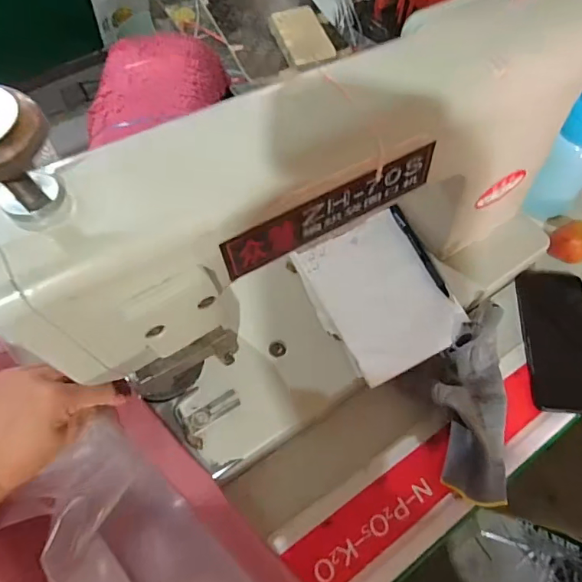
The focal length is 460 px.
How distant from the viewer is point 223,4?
1.269 m

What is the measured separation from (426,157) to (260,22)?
1.113 meters

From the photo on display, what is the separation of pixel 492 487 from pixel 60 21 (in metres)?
1.600

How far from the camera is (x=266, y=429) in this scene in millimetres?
436

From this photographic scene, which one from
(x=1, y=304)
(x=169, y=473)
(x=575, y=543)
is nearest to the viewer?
(x=1, y=304)

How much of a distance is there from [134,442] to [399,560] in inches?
10.21

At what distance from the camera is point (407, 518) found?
1.427 feet

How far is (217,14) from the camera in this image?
1257 mm

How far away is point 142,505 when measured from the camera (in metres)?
0.410

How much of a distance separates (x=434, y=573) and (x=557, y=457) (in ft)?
1.172

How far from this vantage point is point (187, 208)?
0.848 feet

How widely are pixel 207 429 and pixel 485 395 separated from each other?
282mm

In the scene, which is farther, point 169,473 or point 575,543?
point 575,543

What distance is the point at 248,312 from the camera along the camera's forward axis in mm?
487

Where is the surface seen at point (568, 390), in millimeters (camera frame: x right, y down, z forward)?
(319, 113, 492)

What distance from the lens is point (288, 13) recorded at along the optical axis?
3.836ft

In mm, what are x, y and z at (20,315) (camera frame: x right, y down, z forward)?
(-126, 10, 245)

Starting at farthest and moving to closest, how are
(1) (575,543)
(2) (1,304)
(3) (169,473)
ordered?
1. (1) (575,543)
2. (3) (169,473)
3. (2) (1,304)

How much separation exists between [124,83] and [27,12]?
643 mm

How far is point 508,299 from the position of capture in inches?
20.70

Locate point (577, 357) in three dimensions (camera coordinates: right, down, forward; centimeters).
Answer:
(32.9, 7.4, 48.8)
